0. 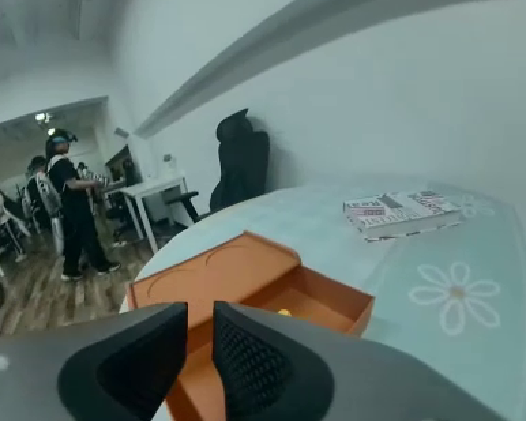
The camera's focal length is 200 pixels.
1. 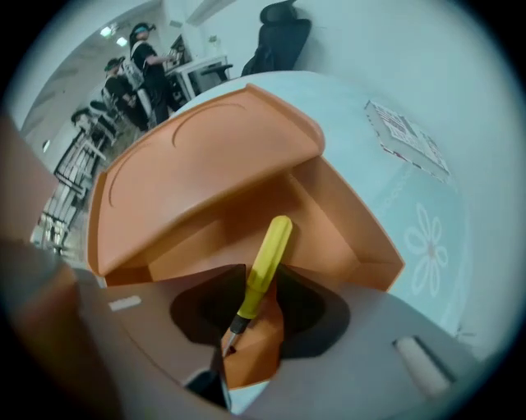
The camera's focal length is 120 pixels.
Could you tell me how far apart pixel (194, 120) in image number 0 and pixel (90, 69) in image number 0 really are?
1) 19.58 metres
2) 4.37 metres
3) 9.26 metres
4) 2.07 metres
4)
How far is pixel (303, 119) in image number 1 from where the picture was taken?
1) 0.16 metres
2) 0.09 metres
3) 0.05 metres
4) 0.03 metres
2)
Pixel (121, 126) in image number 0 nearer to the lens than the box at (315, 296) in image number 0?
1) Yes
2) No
2)
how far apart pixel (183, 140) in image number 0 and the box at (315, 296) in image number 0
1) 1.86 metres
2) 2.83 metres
1)
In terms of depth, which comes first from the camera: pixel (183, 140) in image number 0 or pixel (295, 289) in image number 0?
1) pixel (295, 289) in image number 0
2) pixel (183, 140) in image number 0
1)
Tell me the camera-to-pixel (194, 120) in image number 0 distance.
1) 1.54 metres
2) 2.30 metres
1)
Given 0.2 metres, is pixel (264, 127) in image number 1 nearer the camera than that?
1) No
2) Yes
2)
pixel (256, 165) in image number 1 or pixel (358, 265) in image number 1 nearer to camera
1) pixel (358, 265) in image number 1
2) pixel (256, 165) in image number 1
2)
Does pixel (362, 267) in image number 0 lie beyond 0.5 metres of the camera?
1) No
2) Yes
1)
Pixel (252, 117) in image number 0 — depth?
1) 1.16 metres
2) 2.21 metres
1)
